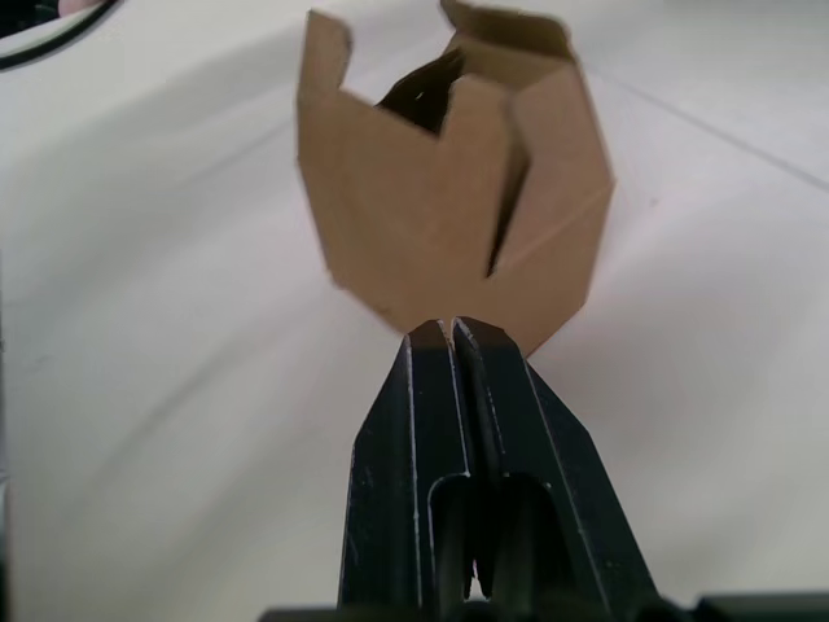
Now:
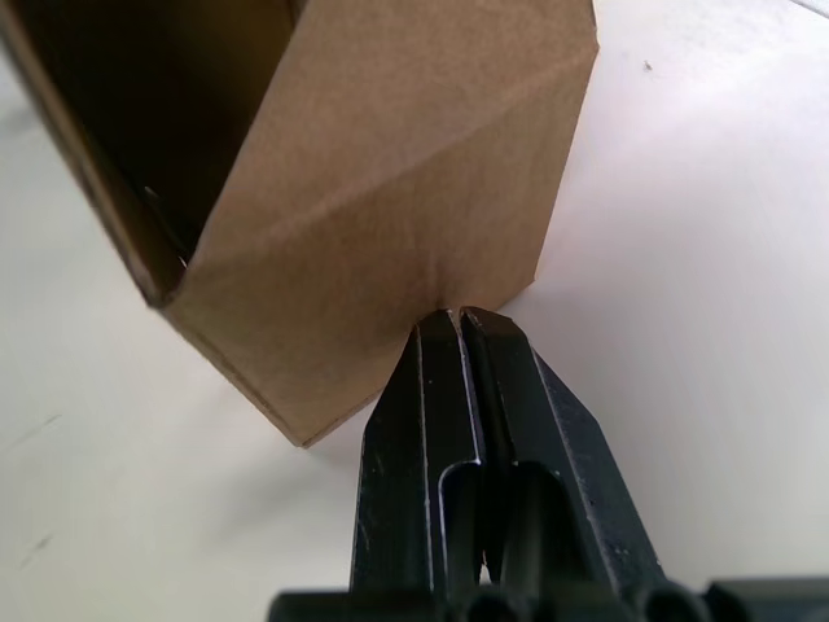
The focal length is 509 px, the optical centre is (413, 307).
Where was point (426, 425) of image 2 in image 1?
on the gripper
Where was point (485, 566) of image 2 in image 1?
on the gripper
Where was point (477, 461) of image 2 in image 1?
on the gripper
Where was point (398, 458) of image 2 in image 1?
on the gripper
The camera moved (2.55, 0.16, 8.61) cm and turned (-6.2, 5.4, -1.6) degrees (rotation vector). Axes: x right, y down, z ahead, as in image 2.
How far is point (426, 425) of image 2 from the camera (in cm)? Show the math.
Same point in image 1: it moves with the camera, so can't triangulate
Depth by eye ≈ 6.3 cm
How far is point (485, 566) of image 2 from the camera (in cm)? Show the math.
Same point in image 1: it moves with the camera, so can't triangulate
Depth by eye ≈ 6.8 cm
